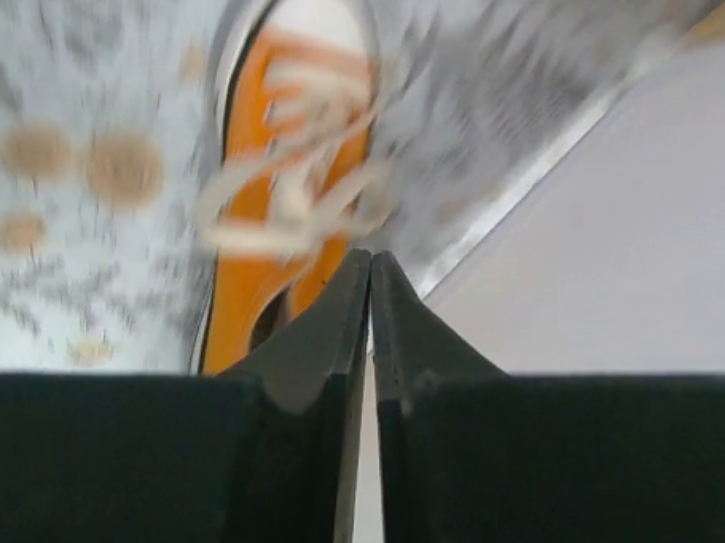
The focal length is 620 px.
Q: How far do the fingertips need to slide left or right to match up with the orange shoe? Tell me briefly.
A: For the orange shoe: 38 mm to the left.
Q: distance camera the orange shoe
Answer in a sentence.
A: That's 300 mm.
